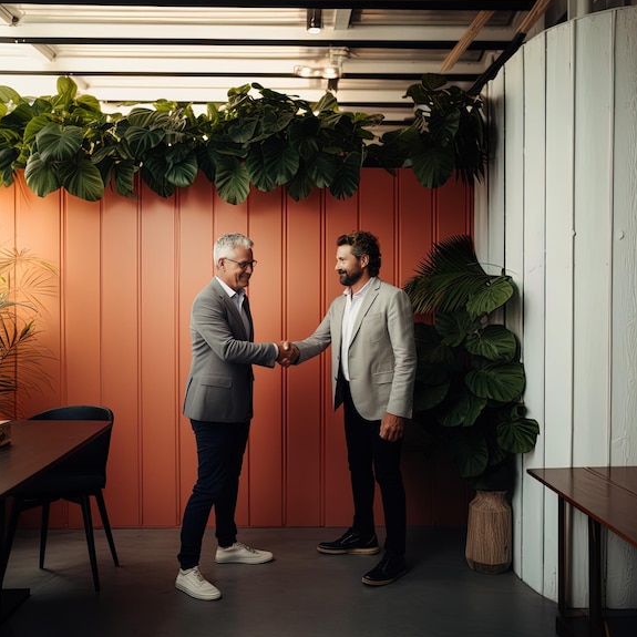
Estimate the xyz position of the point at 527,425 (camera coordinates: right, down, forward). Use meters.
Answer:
(1.12, 0.57, 3.64)

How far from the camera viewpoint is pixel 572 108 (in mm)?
3405

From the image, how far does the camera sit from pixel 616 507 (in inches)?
101

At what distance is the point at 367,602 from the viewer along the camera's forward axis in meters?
3.44

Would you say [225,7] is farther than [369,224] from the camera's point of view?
No

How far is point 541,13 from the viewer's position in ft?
12.4

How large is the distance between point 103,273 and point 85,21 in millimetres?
1615

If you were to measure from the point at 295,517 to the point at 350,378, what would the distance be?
4.57 feet

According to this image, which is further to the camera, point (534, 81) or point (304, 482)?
point (304, 482)

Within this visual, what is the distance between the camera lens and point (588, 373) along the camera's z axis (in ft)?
11.1

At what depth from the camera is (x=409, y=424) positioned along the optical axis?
4.55 meters

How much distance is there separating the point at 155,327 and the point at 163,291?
9.9 inches

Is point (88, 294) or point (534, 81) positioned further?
point (88, 294)

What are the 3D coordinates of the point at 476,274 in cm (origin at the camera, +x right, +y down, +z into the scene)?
(95, -27, 410)

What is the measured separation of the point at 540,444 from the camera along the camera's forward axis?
3.62 m

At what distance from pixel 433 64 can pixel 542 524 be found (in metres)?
3.32

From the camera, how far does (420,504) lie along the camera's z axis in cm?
468

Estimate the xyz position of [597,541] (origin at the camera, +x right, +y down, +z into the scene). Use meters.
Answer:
(1.16, 0.92, 2.84)

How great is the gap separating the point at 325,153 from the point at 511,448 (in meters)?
2.13

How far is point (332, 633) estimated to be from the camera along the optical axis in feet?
10.2

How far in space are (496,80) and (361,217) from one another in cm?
122
